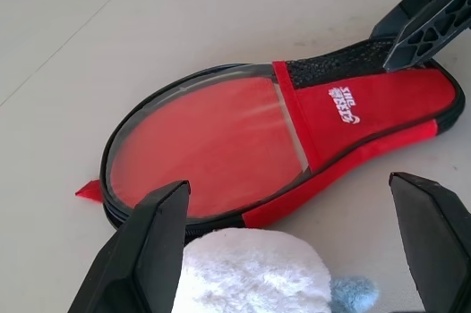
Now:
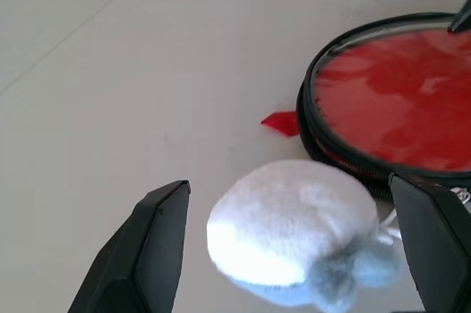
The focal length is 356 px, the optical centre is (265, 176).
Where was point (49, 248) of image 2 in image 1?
out of view
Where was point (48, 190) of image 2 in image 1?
[10, 251]
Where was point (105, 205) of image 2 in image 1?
[69, 263]
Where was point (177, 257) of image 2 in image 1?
on the gripper
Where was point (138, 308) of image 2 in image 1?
on the gripper
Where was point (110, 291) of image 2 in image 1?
on the gripper
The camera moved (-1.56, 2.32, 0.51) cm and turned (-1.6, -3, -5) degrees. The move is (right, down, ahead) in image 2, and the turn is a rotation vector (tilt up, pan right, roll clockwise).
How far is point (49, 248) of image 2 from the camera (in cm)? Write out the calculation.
Same point in image 1: out of view, so can't triangulate
Depth by eye ≈ 24.6 cm
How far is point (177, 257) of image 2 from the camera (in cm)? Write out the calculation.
Same point in image 1: it moves with the camera, so can't triangulate
Depth by eye ≈ 10.9 cm
